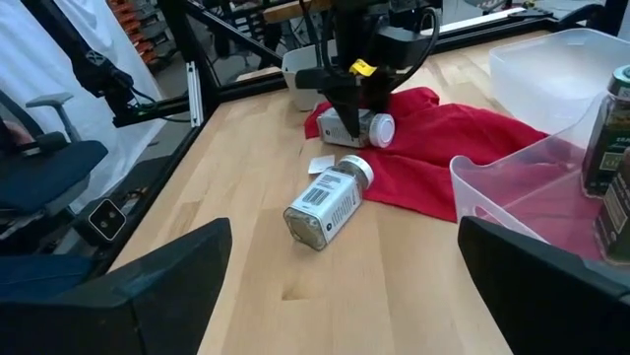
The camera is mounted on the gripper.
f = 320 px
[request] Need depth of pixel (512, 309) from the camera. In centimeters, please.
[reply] 8.1 centimeters.
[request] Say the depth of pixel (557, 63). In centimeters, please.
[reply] 46.4 centimeters.
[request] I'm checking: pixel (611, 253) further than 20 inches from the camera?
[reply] No.
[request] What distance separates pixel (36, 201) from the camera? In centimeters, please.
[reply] 143.3 centimeters.
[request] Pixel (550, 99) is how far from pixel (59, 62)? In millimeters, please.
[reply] 2828 millimeters.
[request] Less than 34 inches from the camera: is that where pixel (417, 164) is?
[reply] Yes.
